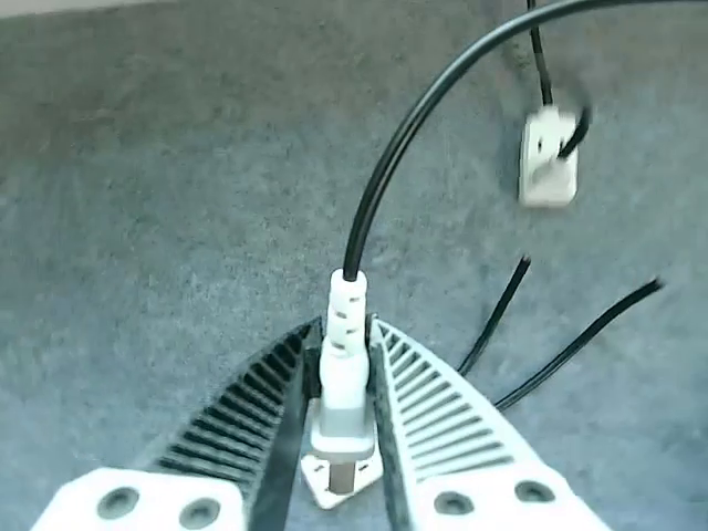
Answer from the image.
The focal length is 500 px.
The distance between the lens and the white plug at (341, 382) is 12 centimetres.
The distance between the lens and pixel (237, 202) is 33 centimetres.
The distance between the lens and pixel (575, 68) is 31 centimetres.
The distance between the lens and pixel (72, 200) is 36 centimetres.
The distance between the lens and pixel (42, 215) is 36 centimetres.
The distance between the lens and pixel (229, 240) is 33 centimetres.
